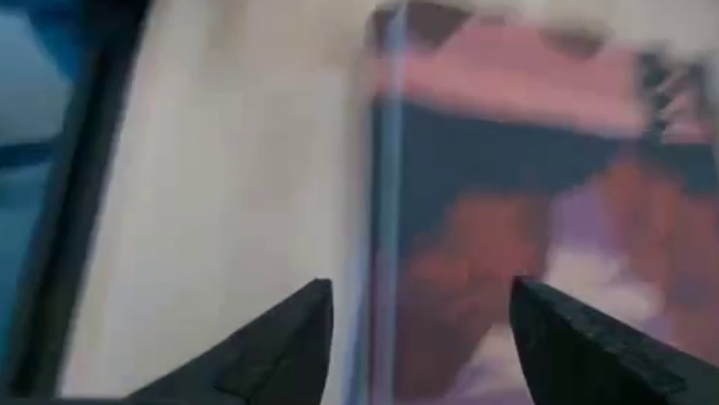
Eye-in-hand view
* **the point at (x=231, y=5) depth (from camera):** 197 mm
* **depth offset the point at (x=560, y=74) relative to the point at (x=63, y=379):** 63 mm
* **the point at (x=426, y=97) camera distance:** 202 mm
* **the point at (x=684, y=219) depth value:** 210 mm
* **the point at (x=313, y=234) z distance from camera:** 180 mm
